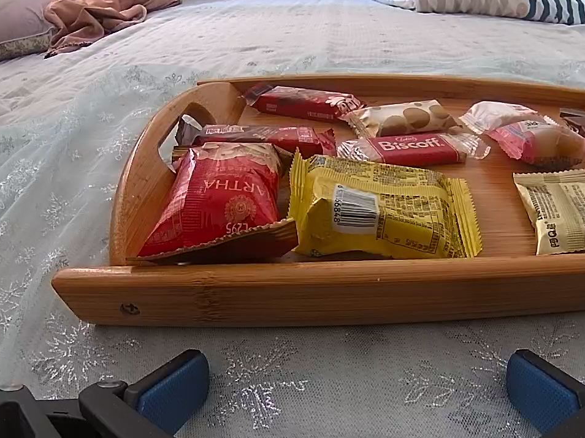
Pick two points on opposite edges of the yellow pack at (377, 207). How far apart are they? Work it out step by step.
Actual size ≈ 8.0 cm
Edge pixels: (288, 206), (474, 209)
Size in pixels = √((474 - 288)² + (209 - 206)²) = 186 px
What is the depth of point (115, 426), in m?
0.073
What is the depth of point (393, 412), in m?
0.135
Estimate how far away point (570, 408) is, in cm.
9.5
